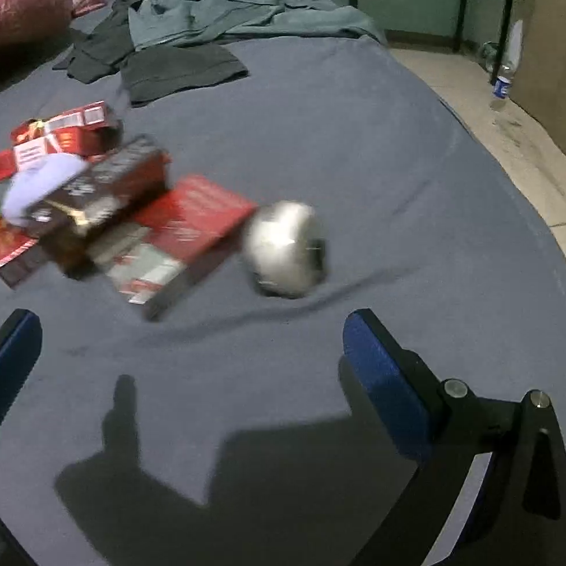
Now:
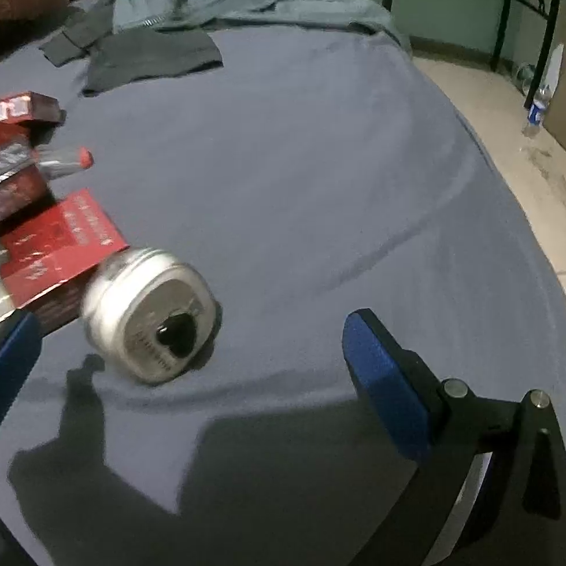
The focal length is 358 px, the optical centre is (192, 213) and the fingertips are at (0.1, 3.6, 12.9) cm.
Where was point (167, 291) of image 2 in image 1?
[309, 224]
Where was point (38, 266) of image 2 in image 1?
[186, 231]
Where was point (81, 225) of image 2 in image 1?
[207, 198]
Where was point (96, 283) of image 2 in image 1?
[255, 228]
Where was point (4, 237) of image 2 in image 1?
[134, 218]
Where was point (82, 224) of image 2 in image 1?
[208, 198]
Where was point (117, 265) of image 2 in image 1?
[267, 213]
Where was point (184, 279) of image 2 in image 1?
[315, 217]
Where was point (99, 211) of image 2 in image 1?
[218, 187]
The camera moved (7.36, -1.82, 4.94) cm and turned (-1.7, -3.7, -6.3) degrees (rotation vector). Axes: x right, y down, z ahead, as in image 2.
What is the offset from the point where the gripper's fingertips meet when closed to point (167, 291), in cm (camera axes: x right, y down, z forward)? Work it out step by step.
Match in image 1: (309, 224)
Lens distortion: small
With the camera's turn undone = (309, 224) rotated by (1.7, 3.7, 6.3) degrees = (334, 228)
Parallax in x = 334 - 167 = 167 px
Pixels from centre = 334 - 192 = 142 px
Depth = (focal length × move right - pixels from centre × move ahead) / parallax = (358 × 7.36 - 142 × 4.94) / 167 = (2634.88 - 701.48) / 167 = 1933.4 / 167 = 11.6 cm
Right of the camera = (x - centre x) × depth / focal length = (167 - 192) × 11.6 / 358 = -0.8 cm
Down from the camera = (y - centre y) × depth / focal length = (291 - 213) × 11.6 / 358 = 2.5 cm
From the fingertips = (right, down, depth) - fingertips = (-0.8, 2.5, 11.6) - (0.1, 3.6, 12.9) = (-0.9, -1.1, -1.3) cm
Between the fingers? maybe
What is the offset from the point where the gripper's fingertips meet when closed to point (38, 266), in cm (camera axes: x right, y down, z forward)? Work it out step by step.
Match in image 1: (186, 231)
Lens distortion: noticeable, but triangulation still works here
With the camera's turn undone = (186, 231) rotated by (1.7, 3.7, 6.3) degrees = (208, 221)
Parallax in x = 208 - 38 = 170 px
Pixels from centre = 208 - 192 = 16 px
Depth = (focal length × move right - pixels from centre × move ahead) / parallax = (358 × 7.36 - 16 × 4.94) / 170 = (2634.88 - 79.04) / 170 = 2555.84 / 170 = 15.0 cm
Right of the camera ≈ -7.0 cm
Down from the camera ≈ 2.4 cm
From the fingertips = (right, down, depth) - fingertips = (-7.0, 2.4, 15.0) - (0.1, 3.6, 12.9) = (-7.1, -1.2, 2.1) cm
Between the fingers? no
